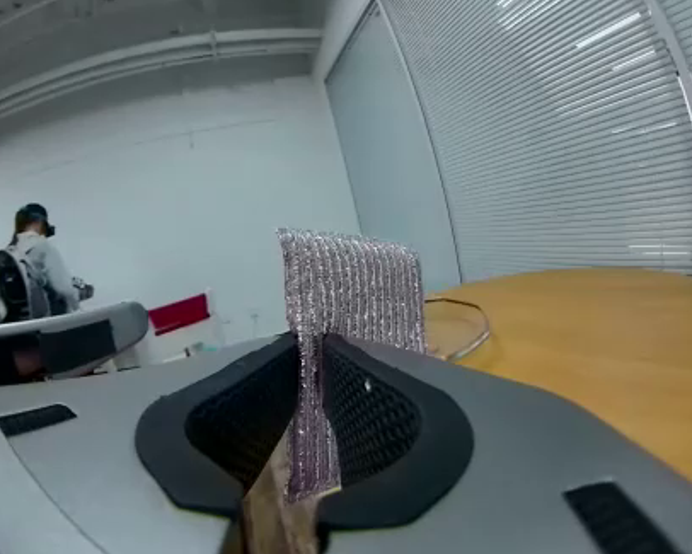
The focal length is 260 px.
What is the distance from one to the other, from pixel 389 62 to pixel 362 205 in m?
1.161

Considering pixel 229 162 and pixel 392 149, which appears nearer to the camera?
pixel 392 149

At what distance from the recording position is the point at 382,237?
1.991m

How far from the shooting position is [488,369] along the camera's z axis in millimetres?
492

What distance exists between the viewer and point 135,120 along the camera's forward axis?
1633 millimetres

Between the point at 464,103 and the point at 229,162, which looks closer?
the point at 464,103

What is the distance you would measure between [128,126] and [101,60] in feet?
2.270

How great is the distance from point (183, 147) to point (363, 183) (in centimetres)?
170.4

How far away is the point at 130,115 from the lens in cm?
160.1

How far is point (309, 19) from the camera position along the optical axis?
1719 mm

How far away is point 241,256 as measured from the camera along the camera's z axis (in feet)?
7.160

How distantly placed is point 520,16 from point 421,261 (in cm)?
136.0

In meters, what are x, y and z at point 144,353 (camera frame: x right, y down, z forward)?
(-1.750, 0.783, 1.927)

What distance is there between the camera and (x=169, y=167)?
6.048ft

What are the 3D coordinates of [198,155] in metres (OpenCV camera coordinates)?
(-1.347, -1.062, 1.919)

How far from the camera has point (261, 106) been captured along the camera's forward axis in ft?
6.680

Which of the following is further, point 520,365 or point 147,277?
point 147,277
